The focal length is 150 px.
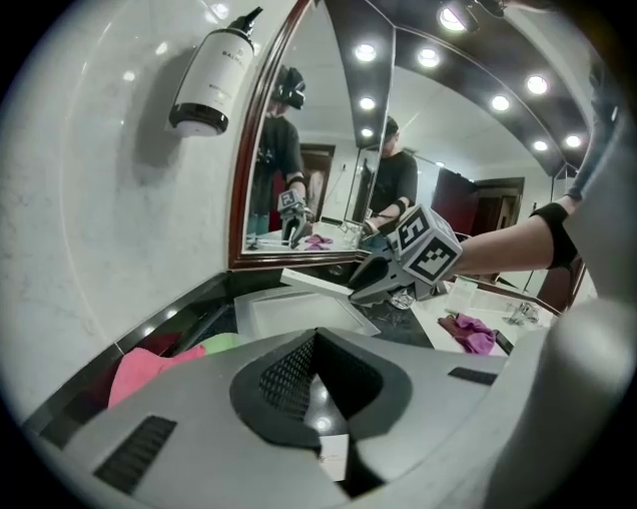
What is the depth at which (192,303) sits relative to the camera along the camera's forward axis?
194 millimetres

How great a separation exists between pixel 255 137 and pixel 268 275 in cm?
29.4

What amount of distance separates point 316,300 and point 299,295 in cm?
4.2

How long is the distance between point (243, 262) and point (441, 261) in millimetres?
342

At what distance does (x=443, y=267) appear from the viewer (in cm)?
17.0

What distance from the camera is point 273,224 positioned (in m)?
0.322

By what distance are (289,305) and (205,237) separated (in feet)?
0.690

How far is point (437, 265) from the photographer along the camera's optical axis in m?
0.170

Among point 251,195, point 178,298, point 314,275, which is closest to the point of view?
point 178,298

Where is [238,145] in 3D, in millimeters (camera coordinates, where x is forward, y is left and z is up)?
(206, 136, 187)

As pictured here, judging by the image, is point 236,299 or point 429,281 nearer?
point 429,281

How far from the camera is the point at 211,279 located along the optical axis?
247 millimetres

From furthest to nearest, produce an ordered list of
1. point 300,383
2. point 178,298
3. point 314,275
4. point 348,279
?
point 348,279 → point 314,275 → point 178,298 → point 300,383

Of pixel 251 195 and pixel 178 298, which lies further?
pixel 251 195

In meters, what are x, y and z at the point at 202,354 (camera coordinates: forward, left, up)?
(0.182, 0.186, -0.164)

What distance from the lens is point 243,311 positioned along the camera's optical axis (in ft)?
0.884

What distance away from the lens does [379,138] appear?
1.263 ft

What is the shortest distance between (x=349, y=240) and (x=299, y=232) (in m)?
0.179

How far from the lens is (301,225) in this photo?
1.193 feet

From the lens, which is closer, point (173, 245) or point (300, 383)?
point (300, 383)

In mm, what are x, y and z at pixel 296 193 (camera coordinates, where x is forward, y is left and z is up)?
(322, 48, 136)

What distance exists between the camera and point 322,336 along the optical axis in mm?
94

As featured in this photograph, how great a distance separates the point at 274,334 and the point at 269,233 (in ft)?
0.673
